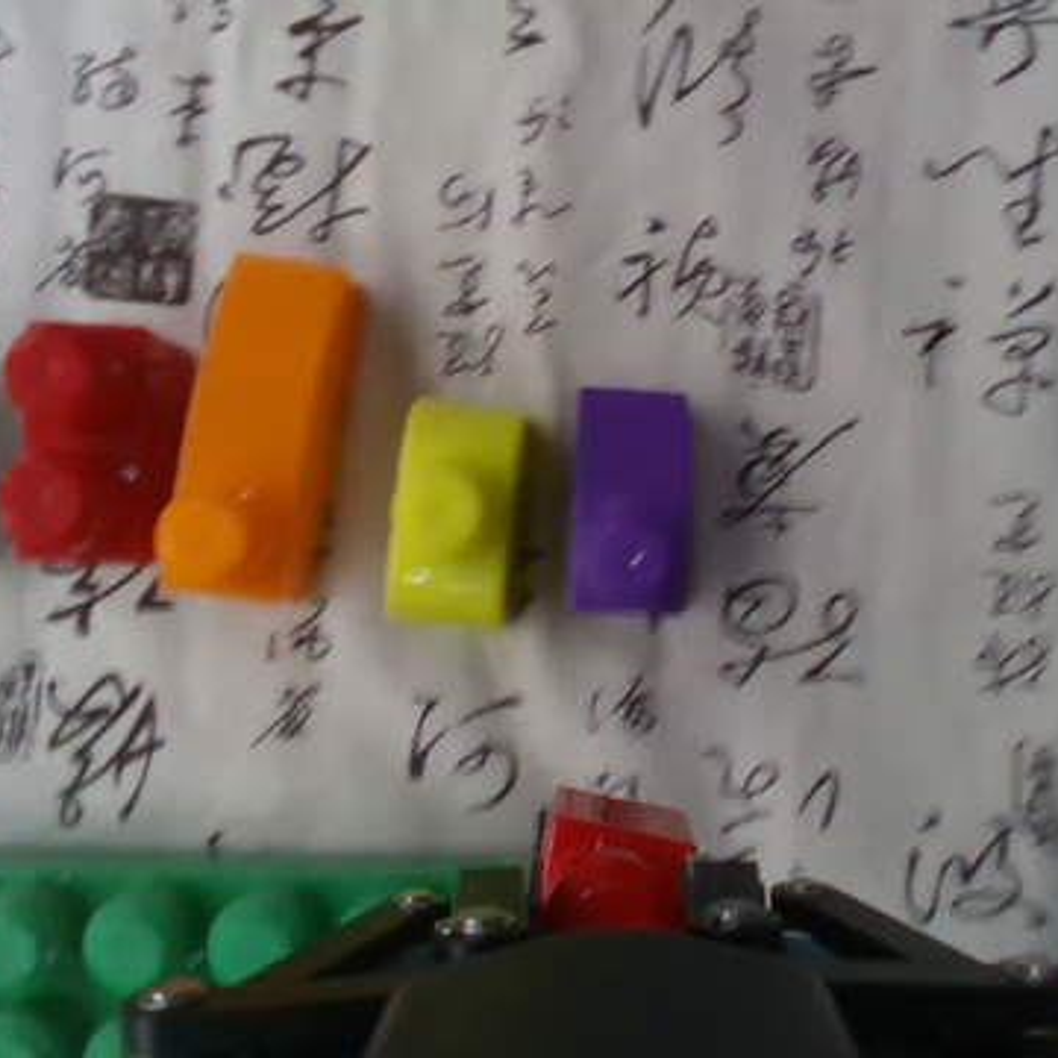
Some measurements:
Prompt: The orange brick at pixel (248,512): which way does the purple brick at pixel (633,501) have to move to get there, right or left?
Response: left

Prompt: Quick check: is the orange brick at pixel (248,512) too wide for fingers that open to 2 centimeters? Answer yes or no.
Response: yes

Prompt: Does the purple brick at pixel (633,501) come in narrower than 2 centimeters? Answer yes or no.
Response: no

